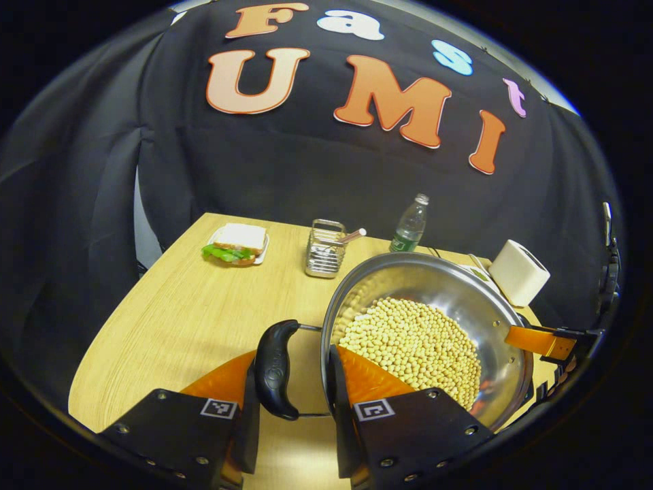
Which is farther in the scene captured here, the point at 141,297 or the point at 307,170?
the point at 307,170

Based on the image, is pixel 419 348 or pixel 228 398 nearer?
pixel 228 398

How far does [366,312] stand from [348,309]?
0.040 metres

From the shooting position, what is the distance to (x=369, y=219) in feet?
2.577

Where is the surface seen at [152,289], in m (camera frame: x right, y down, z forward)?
(-0.321, 0.096, 0.304)

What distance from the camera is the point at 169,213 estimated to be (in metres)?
0.674

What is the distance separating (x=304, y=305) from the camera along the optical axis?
1.292 feet

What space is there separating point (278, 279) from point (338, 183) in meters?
0.437

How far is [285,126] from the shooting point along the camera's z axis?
0.581 meters

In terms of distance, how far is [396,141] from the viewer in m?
0.615

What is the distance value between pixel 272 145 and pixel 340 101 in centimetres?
27.8

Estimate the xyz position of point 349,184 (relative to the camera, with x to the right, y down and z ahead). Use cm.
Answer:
(8.1, -23.2, 70.8)

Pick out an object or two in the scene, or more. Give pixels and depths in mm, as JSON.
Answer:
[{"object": "sandwich", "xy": [235, 244], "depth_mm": 428}]

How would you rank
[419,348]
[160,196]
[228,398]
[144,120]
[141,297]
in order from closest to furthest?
[228,398]
[419,348]
[141,297]
[144,120]
[160,196]

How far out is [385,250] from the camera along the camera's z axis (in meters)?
0.648

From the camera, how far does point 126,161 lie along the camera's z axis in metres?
0.437

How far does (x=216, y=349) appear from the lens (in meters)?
0.257

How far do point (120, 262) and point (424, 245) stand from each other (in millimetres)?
1202
